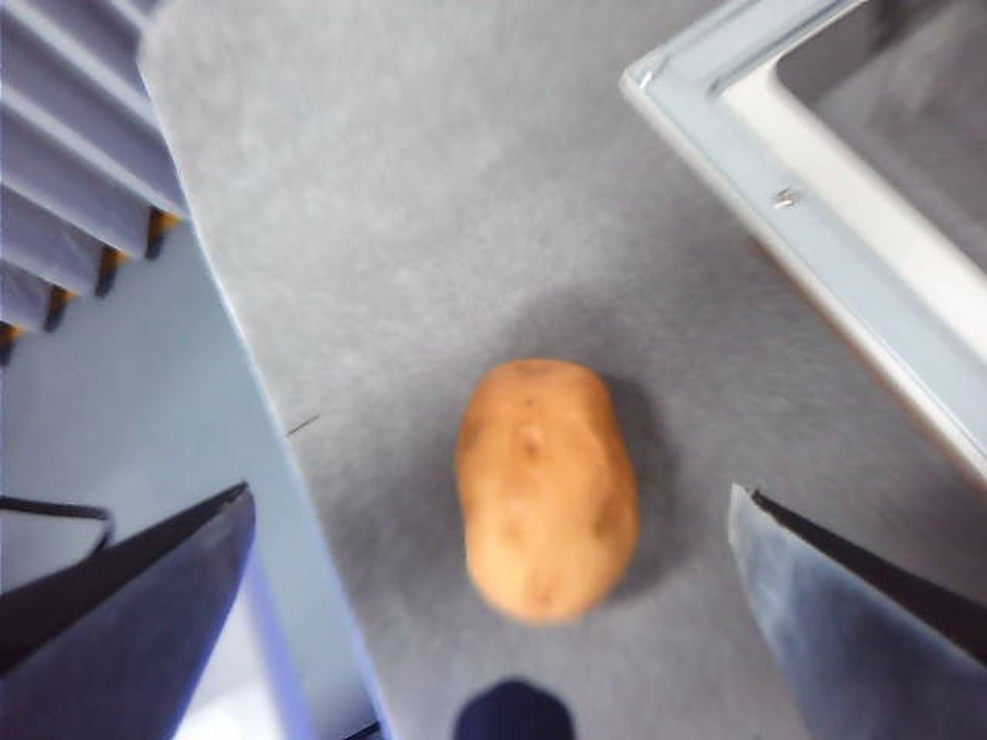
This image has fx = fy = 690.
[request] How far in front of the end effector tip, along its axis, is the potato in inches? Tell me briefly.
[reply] 3.1in from the fingertips.
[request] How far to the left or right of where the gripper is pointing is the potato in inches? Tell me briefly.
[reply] 0.5in to the right.
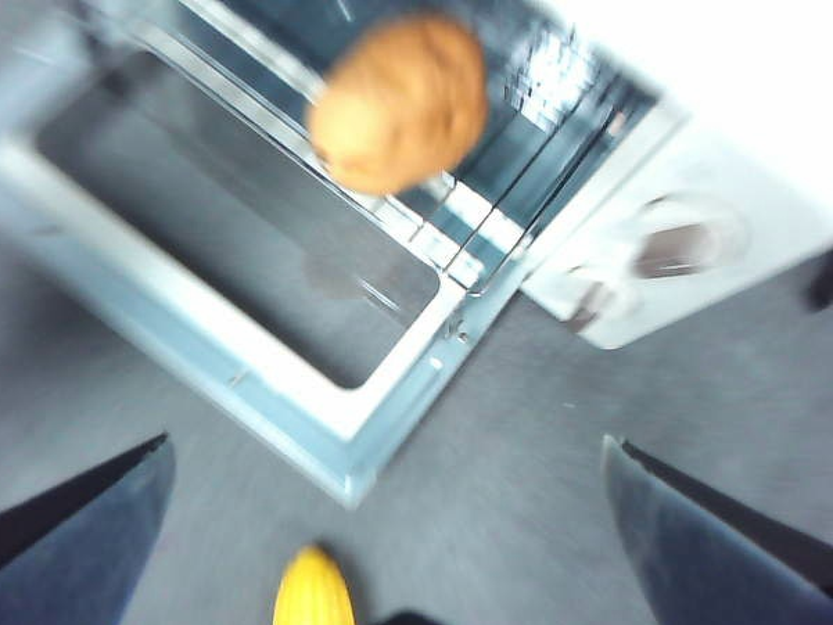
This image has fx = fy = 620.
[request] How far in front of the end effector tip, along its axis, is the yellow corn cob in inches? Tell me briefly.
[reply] 4.5in from the fingertips.
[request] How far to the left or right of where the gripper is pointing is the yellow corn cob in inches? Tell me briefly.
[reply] 1.6in to the left.
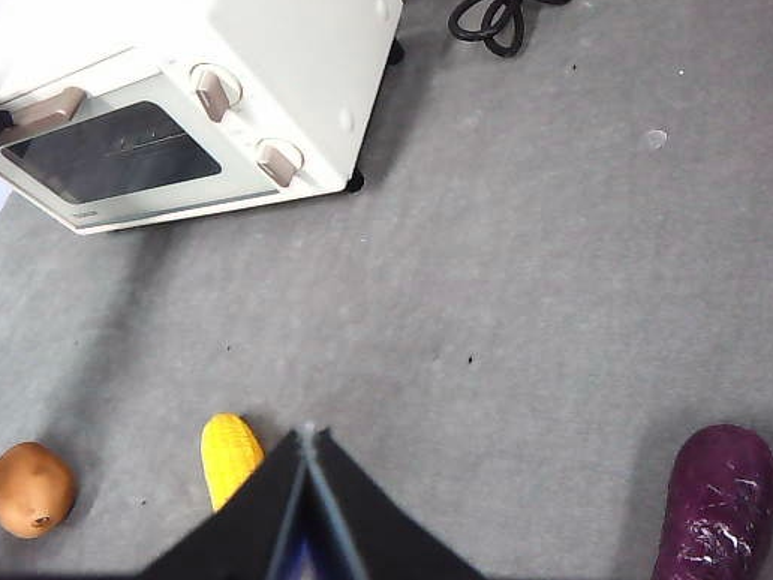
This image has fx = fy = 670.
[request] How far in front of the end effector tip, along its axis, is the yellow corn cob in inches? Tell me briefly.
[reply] 10.8in from the fingertips.
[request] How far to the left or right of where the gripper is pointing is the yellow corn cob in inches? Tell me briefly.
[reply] 2.1in to the left.
